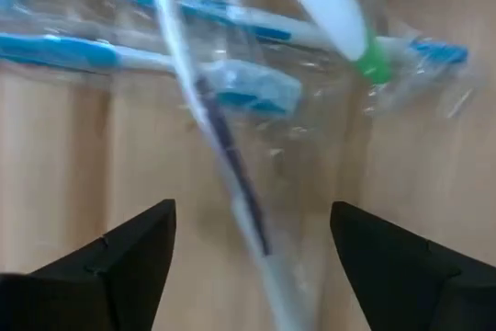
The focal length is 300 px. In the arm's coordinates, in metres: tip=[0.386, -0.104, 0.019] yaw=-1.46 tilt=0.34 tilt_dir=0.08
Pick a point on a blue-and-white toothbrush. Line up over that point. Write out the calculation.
Blue-and-white toothbrush: at (253, 87)
Where the gripper would land: (253, 216)
Gap right in the image ≈ -0.001 m
Gap up in the image ≈ 0.048 m
Image right, in the arm's axes = (cos(yaw), sin(yaw)) = (cos(-1.46), sin(-1.46)) = (0.111, -0.994)
Image up, in the arm's axes = (-sin(yaw), cos(yaw)) = (0.994, 0.111)
Move = gap right · image right + gap up · image up = -0.001 · (0.111, -0.994) + 0.048 · (0.994, 0.111) = (0.048, 0.006) m
Goal = tip + move = (0.386, -0.104) + (0.048, 0.006) = (0.434, -0.098) m
Length of the move = √(0.048² + 0.006²) = 0.048 m
Lined up before moving (within 0.02 m)? 0.048 ≥ 0.02, so no
